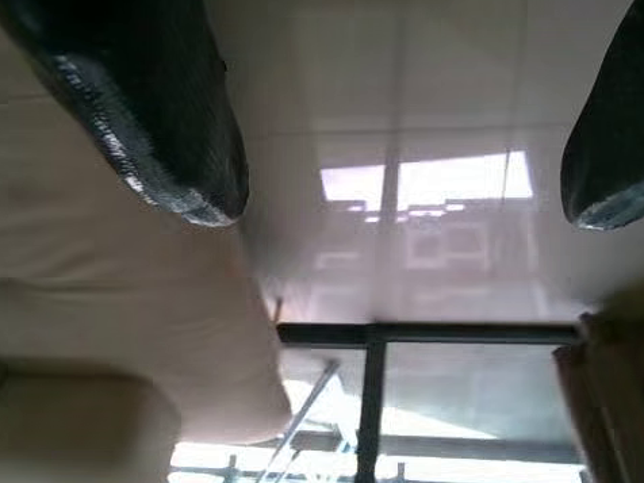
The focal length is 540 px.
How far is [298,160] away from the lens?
98.3cm

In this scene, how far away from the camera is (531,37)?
2.645 feet

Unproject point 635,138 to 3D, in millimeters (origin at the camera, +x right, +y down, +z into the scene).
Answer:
(45, -15, 76)

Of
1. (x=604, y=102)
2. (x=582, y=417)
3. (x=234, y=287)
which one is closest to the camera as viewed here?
(x=604, y=102)

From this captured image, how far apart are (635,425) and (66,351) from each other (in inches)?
40.06

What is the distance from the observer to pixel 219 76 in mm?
87

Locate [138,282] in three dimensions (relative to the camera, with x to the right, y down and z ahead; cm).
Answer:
(-25.6, 5.7, 77.5)

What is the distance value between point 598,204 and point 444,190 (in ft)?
3.040

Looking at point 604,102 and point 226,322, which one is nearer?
point 604,102

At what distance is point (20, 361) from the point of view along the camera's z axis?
0.902 metres

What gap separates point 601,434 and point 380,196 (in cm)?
63.2

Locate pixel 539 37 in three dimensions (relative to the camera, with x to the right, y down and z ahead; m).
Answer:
(0.326, -0.307, 0.804)

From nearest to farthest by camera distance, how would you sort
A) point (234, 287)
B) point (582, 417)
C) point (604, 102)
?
point (604, 102), point (234, 287), point (582, 417)

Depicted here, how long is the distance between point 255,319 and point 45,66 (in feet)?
2.784

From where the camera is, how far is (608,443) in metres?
0.993

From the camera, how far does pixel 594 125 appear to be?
8.9 centimetres

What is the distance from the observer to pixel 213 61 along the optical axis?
83 millimetres

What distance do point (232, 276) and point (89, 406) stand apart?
0.331m

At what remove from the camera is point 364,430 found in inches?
45.79

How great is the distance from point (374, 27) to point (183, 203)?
82.1 centimetres

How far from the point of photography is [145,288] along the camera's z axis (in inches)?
30.70

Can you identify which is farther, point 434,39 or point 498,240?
point 498,240
